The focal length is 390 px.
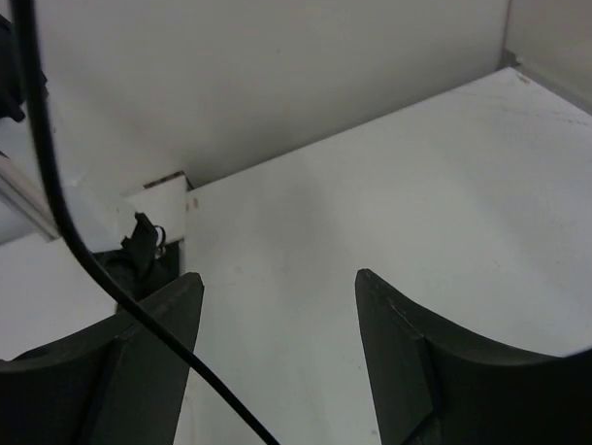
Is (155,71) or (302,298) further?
(155,71)

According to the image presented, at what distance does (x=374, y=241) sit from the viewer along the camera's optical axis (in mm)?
558

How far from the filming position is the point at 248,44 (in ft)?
2.270

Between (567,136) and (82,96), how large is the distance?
80.8 cm

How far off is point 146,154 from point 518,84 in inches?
28.77

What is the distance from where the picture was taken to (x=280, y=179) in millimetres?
720

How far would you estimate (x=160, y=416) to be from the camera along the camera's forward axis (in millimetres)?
100

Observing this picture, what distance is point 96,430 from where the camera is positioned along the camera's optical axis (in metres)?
0.068

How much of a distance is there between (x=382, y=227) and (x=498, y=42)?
21.14 inches

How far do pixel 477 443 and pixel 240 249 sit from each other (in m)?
0.580

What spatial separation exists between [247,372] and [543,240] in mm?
407

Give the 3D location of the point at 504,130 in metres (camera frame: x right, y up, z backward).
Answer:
(0.344, 0.151, -0.634)

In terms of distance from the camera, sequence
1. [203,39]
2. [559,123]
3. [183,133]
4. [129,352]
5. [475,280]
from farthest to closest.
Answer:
[183,133]
[203,39]
[559,123]
[475,280]
[129,352]

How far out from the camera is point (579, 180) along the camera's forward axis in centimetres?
52.5

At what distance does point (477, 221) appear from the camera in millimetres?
530

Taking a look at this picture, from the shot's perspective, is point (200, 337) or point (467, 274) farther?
point (200, 337)

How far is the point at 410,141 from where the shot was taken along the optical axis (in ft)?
2.252

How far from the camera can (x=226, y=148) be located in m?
0.820

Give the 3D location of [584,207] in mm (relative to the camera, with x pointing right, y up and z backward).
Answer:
(374, 19, -495)

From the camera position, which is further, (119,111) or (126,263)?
(119,111)

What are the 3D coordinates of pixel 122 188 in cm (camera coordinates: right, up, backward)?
(-37.6, 7.3, -82.6)

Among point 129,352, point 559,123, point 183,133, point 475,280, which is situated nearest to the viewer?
point 129,352

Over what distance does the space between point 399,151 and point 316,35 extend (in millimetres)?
264
